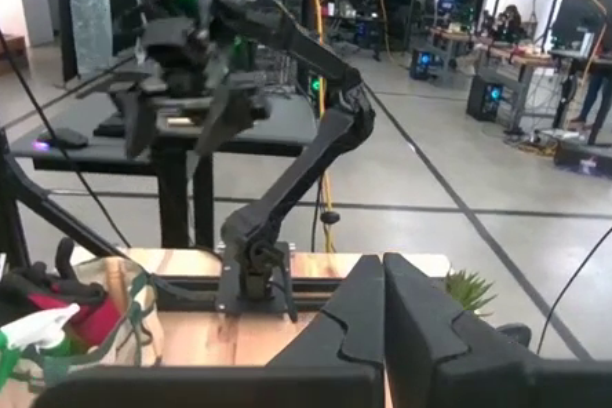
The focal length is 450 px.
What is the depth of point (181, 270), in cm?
81.7
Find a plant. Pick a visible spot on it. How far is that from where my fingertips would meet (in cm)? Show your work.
Where the fingertips would meet: pixel (381, 272), depth ≈ 10.9 cm
Plant: pixel (466, 286), depth ≈ 70.1 cm
Forward = object depth − fingertip depth = 70.1 − 10.9 = 59.2 cm
Right of the fingertips ≈ 19.1 cm
Down from the fingertips ≈ 12.2 cm
Straight-line distance = √(forward² + right² + down²) = √(59.2² + 19.1² + 12.2²) = 63.4 cm
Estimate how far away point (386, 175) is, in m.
3.638
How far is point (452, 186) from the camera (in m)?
3.564
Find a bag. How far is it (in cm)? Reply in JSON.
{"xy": [131, 348], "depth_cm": 53.0}
